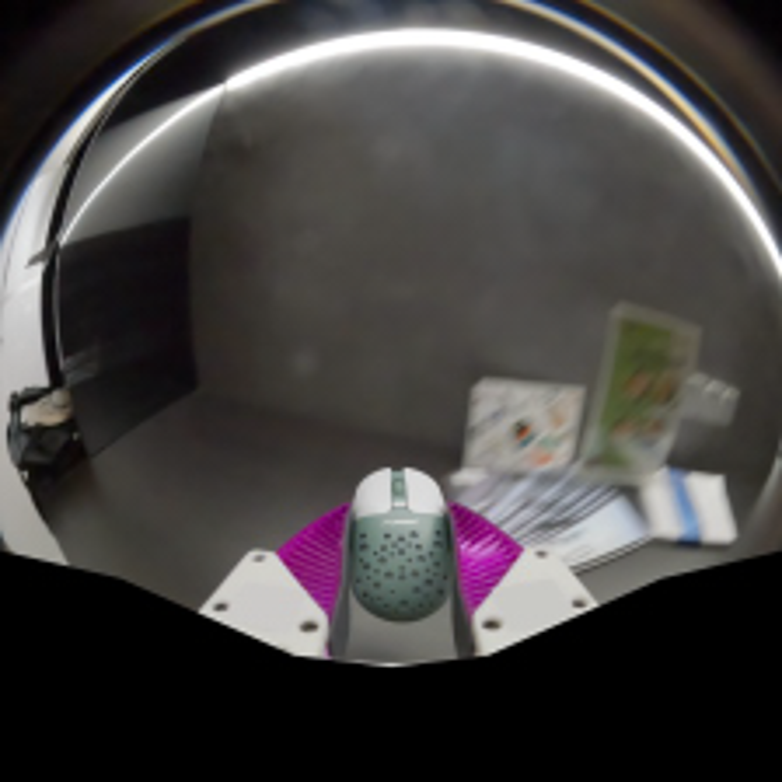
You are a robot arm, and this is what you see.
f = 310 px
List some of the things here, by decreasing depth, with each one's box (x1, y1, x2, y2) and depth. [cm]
1. white patterned card: [464, 377, 583, 475]; 49.3 cm
2. brochure: [447, 468, 649, 573]; 35.7 cm

